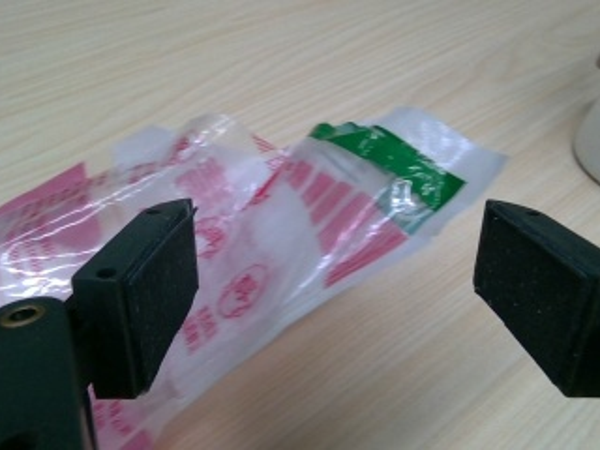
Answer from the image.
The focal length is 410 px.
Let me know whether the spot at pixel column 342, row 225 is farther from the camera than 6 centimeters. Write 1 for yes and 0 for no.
1
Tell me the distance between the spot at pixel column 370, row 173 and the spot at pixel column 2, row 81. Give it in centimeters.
30.3 centimeters.
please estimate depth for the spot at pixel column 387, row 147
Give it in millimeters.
129 millimeters.
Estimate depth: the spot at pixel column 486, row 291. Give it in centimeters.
10.0 centimeters.
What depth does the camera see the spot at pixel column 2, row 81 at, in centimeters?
29.6 centimeters.
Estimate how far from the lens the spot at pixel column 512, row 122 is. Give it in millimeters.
264 millimeters.
